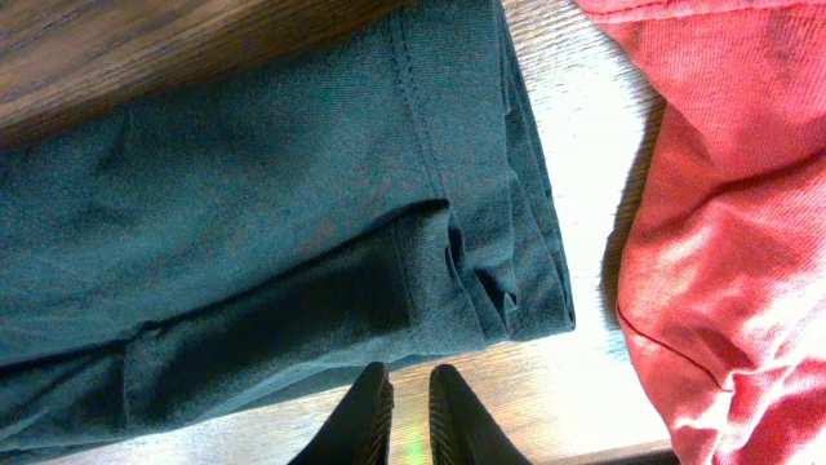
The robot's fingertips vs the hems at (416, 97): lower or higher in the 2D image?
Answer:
Lower
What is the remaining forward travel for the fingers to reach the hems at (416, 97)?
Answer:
Approx. 50 millimeters
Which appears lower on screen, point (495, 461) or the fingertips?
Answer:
Point (495, 461)
